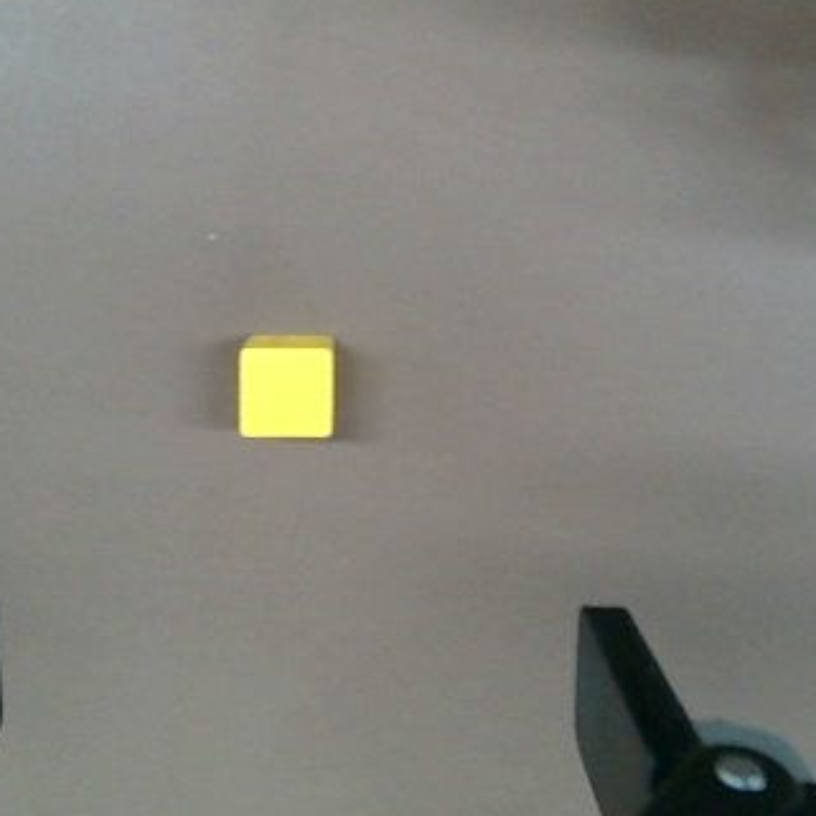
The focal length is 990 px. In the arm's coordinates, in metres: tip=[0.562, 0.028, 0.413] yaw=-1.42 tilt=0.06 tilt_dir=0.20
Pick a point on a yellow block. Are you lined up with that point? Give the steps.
Yellow block: at (285, 372)
Going straight down, the gripper lands at: (339, 334)
Offset right in the picture ~ -0.028 m
Offset up in the picture ~ -0.014 m
Picture right, in the arm's axes = (cos(yaw), sin(yaw)) = (cos(-1.42), sin(-1.42)) = (0.150, -0.989)
Picture up, in the arm's axes = (-sin(yaw), cos(yaw)) = (0.989, 0.150)
Move = offset right * picture right + offset up * picture up = -0.028 * (0.150, -0.989) + (-0.014) * (0.989, 0.150) = (-0.018, 0.026) m
Goal = tip + move = (0.562, 0.028) + (-0.018, 0.026) = (0.544, 0.054) m
Distance to move = sqrt((-0.018)**2 + 0.026**2) = 0.032 m
Lined up (within 0.02 m)? 0.032 >= 0.02, so no
